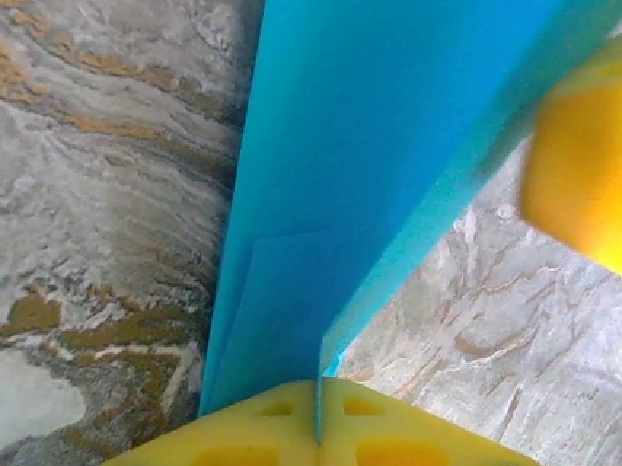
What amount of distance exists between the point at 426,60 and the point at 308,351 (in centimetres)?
4.5

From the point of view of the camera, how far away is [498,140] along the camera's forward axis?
0.265 ft

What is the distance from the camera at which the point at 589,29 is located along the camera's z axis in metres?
0.073

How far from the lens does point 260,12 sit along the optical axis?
0.251 ft

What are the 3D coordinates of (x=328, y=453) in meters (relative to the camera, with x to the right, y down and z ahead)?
(0.002, 0.026, 0.068)

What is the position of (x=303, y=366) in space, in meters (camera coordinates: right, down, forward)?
(-0.001, 0.020, 0.088)

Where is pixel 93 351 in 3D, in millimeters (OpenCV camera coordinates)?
(-26, 14, 68)

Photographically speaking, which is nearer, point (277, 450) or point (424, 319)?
point (277, 450)

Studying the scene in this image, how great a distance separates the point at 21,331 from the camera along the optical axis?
0.062 meters

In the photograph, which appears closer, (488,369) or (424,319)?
(424,319)

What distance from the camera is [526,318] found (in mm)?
168

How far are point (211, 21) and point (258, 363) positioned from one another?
48 mm

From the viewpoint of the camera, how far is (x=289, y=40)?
75 mm

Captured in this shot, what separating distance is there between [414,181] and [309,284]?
2.1 cm

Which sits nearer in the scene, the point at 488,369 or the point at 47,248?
the point at 47,248

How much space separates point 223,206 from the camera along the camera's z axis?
79 mm

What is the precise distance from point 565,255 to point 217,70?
148 millimetres

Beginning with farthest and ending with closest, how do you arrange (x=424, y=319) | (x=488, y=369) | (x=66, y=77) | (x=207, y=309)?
(x=488, y=369) > (x=424, y=319) > (x=207, y=309) > (x=66, y=77)

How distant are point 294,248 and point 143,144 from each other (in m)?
0.026

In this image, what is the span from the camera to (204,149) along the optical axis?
0.244 feet

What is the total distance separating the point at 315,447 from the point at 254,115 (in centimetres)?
4.3

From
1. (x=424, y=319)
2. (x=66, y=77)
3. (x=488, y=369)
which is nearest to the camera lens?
(x=66, y=77)

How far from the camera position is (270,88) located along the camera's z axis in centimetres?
7.6
